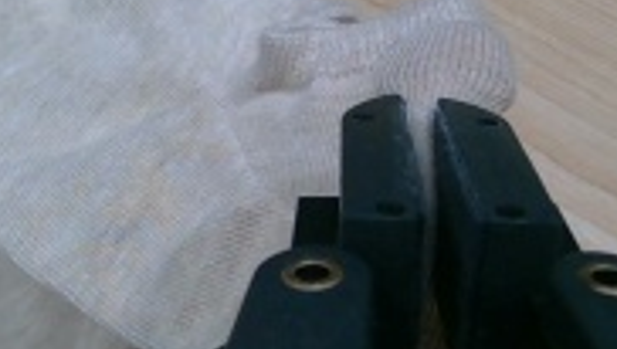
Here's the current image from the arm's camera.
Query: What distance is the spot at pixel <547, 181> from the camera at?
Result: about 195mm
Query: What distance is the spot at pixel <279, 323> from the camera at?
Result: about 65mm
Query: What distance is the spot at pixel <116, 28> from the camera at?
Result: about 157mm
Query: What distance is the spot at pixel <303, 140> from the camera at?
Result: about 119mm
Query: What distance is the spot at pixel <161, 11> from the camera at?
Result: about 154mm
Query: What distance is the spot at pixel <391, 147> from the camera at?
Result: about 91mm
